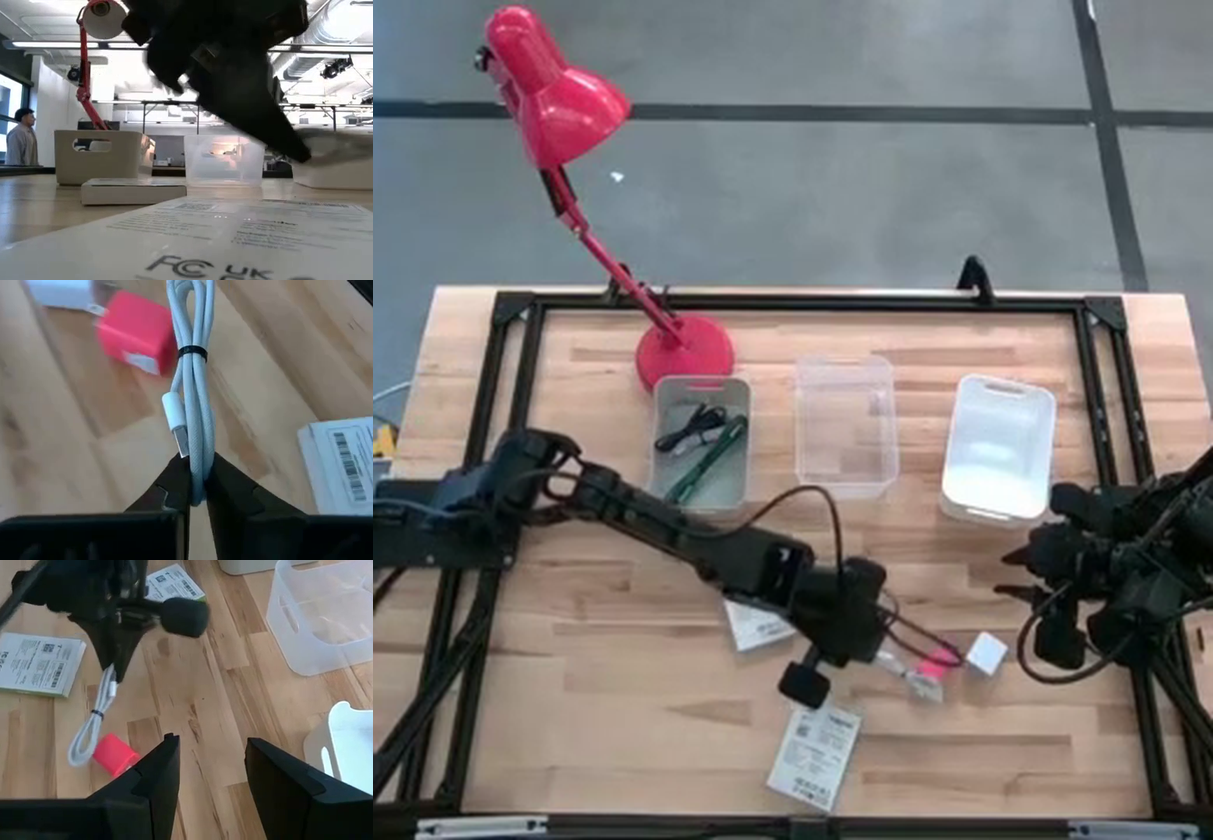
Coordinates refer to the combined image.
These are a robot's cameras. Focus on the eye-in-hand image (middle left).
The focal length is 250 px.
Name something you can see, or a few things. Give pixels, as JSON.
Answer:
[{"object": "bundled white cable", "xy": [192, 396]}]

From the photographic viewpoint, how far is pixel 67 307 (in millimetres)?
180

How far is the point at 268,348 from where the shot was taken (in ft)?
0.581

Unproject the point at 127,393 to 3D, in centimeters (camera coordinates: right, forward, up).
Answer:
(-3.8, 16.2, 1.7)

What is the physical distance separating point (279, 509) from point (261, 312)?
0.166 metres

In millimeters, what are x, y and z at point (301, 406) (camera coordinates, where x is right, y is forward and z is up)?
(74, 162, 9)

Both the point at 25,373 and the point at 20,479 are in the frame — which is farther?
the point at 25,373

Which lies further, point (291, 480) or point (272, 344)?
point (272, 344)

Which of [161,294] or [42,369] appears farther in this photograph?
[161,294]

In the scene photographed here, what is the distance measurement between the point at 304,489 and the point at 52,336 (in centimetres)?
19.3

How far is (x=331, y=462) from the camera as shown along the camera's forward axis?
0.132 meters

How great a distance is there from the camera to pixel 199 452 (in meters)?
0.091

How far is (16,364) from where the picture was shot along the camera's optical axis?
0.167 meters

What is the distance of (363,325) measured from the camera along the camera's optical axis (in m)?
0.187

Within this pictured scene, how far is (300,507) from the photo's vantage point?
0.140 metres

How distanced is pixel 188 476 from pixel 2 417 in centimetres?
13.7

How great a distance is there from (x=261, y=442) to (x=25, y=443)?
0.142 m

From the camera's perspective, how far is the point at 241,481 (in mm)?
77
